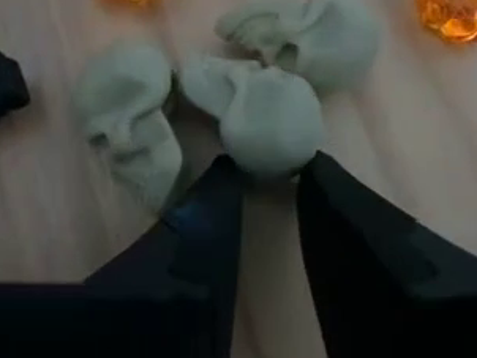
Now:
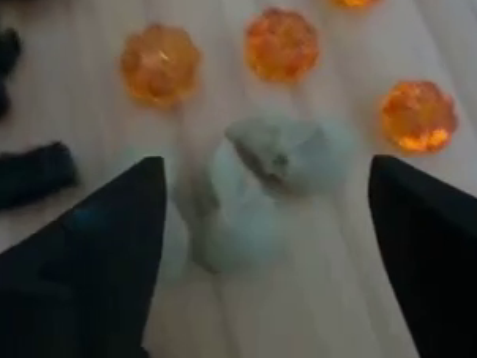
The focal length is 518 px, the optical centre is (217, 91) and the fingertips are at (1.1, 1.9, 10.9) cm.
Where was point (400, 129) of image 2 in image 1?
[441, 13]
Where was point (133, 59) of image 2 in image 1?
out of view
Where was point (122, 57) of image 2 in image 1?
out of view
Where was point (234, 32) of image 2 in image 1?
out of view
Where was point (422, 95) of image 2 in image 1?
out of view
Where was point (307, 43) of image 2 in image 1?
out of view
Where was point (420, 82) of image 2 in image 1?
out of view
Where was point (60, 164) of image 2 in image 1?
out of view
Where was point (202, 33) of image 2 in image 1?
out of view
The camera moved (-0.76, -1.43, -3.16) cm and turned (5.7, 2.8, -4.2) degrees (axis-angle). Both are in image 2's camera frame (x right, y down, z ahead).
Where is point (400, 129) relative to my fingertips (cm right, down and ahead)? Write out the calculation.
In image 1: (441, 13)
Lens distortion: small
Without the rotation = (441, 13) rotated by (-5.7, -2.8, 4.2) degrees = (413, 81)
Shift in y = 81 - 129 = -48 px
Pixels from centre = 81 - 91 = -10 px
Depth = (focal length * move down - pixels from centre * move ahead) / shift = (518 * (-1.43) - (-10) * (-3.16)) / (-48) = (-740.74 - 31.6) / (-48) = -772.34 / (-48) = 16.1 cm
Right of the camera = (x - centre x) * depth / focal length = (400 - 217) * 16.1 / 518 = 5.7 cm
Down from the camera = (y - centre y) * depth / focal length = (129 - 91) * 16.1 / 518 = 1.2 cm
From the fingertips = (right, down, depth) - fingertips = (5.7, 1.2, 16.1) - (1.1, 1.9, 10.9) = (4.6, -0.7, 5.2) cm
Between the fingers? no
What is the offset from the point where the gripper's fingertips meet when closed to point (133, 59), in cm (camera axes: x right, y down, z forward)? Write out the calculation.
In image 1: out of view, so can't triangulate
Depth by eye ≈ 14.6 cm
Right of the camera = (x - centre x) * depth / focal length = (133 - 217) * 14.6 / 518 = -2.4 cm
Down from the camera = (y - centre y) * depth / focal length = (59 - 91) * 14.6 / 518 = -0.9 cm
From the fingertips = (right, down, depth) - fingertips = (-2.4, -0.9, 14.6) - (1.1, 1.9, 10.9) = (-3.5, -2.8, 3.7) cm
Between the fingers? no
